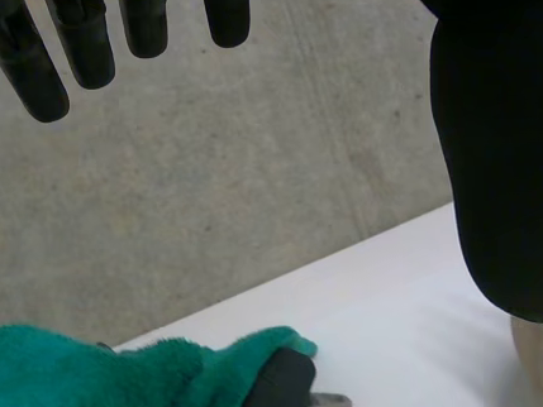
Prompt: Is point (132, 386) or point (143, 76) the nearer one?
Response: Looking at point (132, 386) and point (143, 76), what sits nearer the lens is point (132, 386).

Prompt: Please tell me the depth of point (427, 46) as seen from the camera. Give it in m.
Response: Measured from the camera, point (427, 46) is 0.728 m away.

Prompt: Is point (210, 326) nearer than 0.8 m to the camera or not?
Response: yep

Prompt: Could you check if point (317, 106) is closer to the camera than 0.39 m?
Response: nope

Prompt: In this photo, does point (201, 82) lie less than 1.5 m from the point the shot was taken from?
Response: yep

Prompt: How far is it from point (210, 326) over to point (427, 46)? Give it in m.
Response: Point (210, 326) and point (427, 46) sit about 0.493 m from each other.

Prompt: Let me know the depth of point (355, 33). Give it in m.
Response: Along the camera's viewing axis, point (355, 33) is 0.692 m out.

